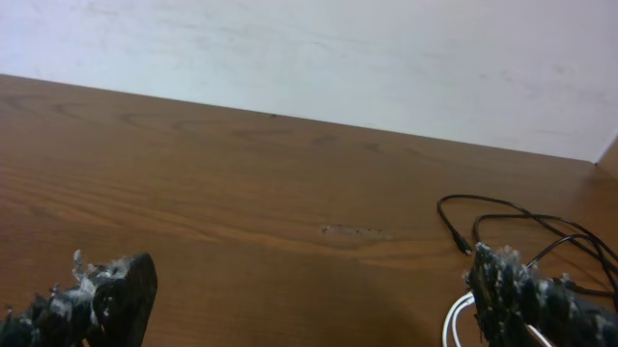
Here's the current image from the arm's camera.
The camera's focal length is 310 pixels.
Q: What distance separates the spot at pixel (x=320, y=211) from the camera (cm)?
A: Approx. 37.6 centimetres.
Q: In terms of depth, which comes first from the camera: the spot at pixel (x=258, y=178) or the spot at pixel (x=199, y=298)?
A: The spot at pixel (x=199, y=298).
Q: How far does the spot at pixel (x=277, y=70) lie from the point of view of this shot (cm)?
A: Approx. 56.3 centimetres.
